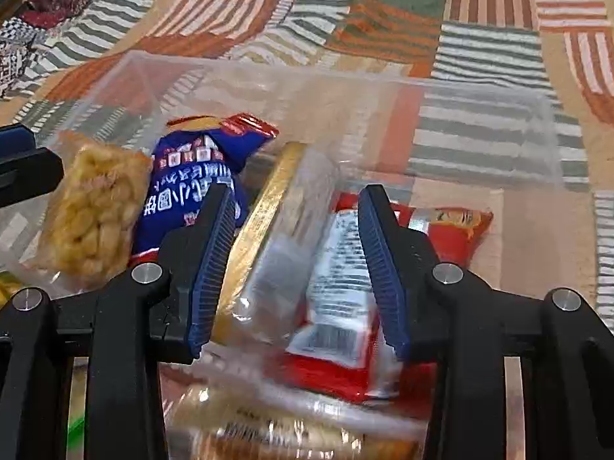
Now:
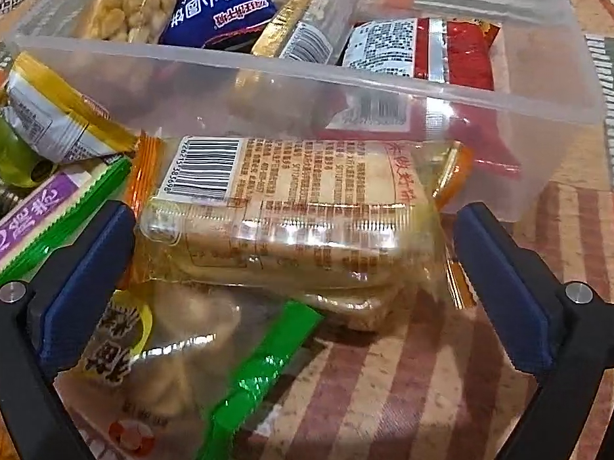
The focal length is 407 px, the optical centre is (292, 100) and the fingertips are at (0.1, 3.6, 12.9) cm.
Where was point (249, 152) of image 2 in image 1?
[204, 447]
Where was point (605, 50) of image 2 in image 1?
out of view
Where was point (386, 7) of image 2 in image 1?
[377, 170]
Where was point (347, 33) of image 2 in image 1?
[325, 225]
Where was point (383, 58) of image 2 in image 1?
[346, 283]
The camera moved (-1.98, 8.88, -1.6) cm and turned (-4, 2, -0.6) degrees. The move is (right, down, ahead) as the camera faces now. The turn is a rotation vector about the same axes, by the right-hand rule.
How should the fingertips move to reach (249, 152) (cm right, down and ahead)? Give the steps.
Match in image 1: (204, 447)
Lens distortion: too large to triangulate
Depth ≈ 11.6 cm
Right of the camera = (x - centre x) × depth / focal length = (249 - 292) × 11.6 / 407 = -1.2 cm
Down from the camera = (y - centre y) × depth / focal length = (152 - 100) × 11.6 / 407 = 1.5 cm
Offset = (right, down, depth) - fingertips = (-1.2, 1.5, 11.6) - (0.1, 3.6, 12.9) = (-1.3, -2.1, -1.3) cm
Is that point where the fingertips would close? no
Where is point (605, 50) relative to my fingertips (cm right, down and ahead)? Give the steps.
Match in image 1: out of view, so can't triangulate
Depth ≈ 20.8 cm
Right of the camera ≈ 20.7 cm
Down from the camera ≈ -3.3 cm
Offset = (right, down, depth) - fingertips = (20.7, -3.3, 20.8) - (0.1, 3.6, 12.9) = (20.6, -6.9, 7.9) cm
Is that point where the fingertips would close? no
